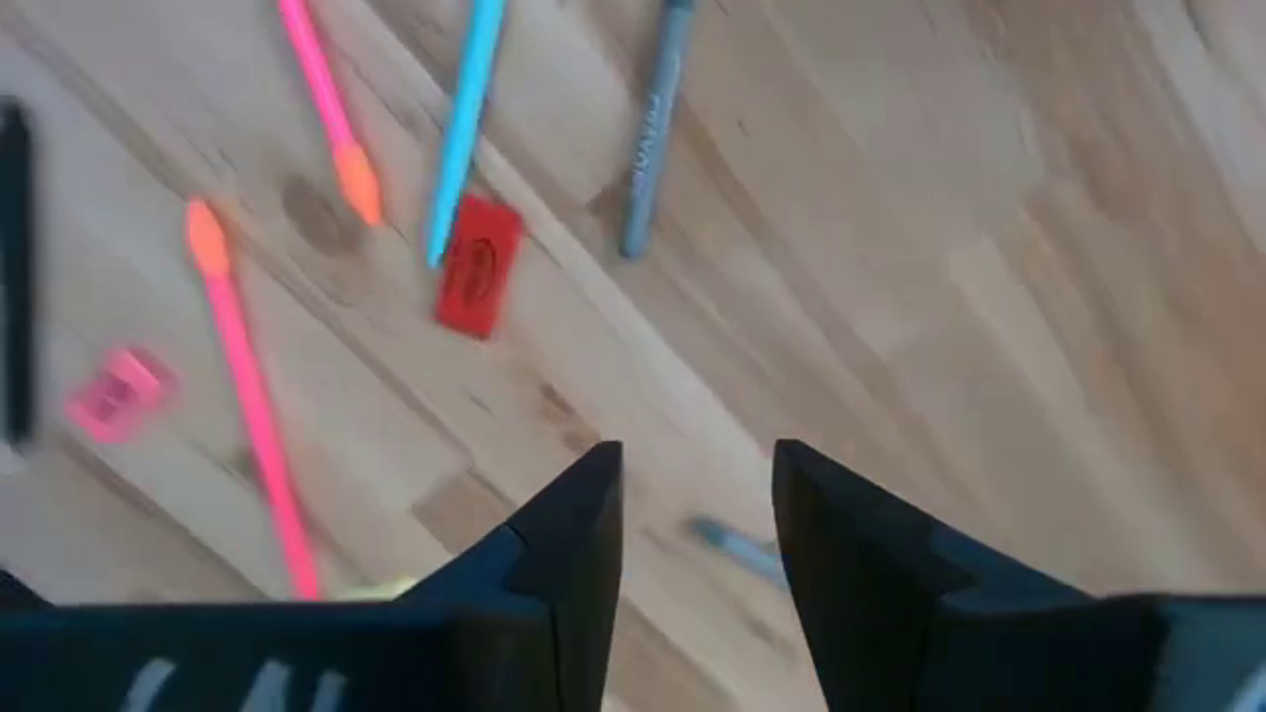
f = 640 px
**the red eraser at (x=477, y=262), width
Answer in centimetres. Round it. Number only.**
2

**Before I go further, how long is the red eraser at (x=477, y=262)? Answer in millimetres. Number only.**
49

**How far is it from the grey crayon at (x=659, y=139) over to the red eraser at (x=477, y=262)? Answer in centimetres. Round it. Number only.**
7

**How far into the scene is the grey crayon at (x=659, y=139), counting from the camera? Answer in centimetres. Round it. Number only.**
20

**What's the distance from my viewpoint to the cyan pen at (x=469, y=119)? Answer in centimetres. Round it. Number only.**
20

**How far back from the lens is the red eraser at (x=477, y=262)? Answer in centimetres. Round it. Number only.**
22

